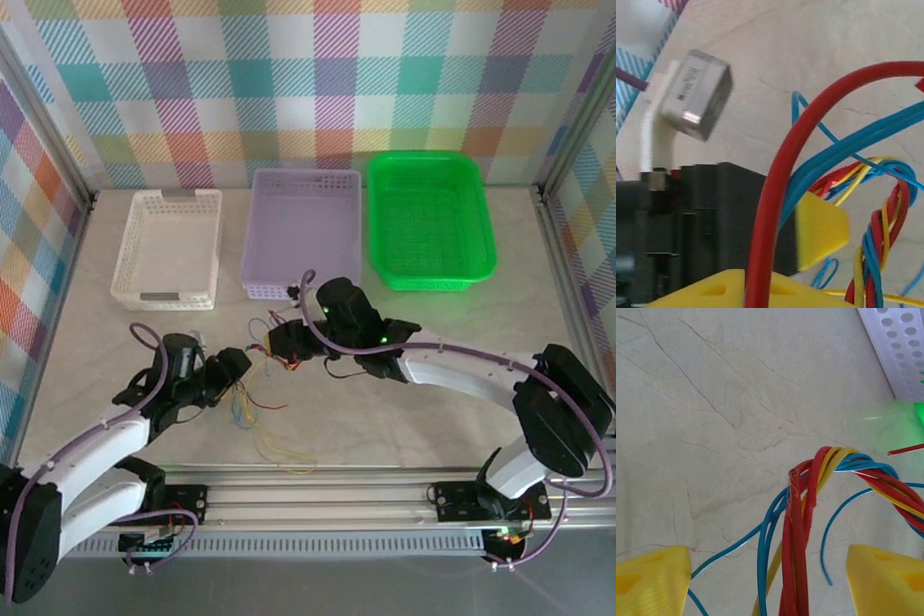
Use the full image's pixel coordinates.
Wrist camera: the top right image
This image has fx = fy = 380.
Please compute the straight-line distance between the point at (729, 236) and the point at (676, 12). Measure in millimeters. 506 mm
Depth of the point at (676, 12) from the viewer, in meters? 0.576 m
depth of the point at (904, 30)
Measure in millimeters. 282 mm
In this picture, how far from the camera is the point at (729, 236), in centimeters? 15.6 cm
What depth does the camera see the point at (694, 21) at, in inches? 19.5 in
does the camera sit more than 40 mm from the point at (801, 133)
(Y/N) Y
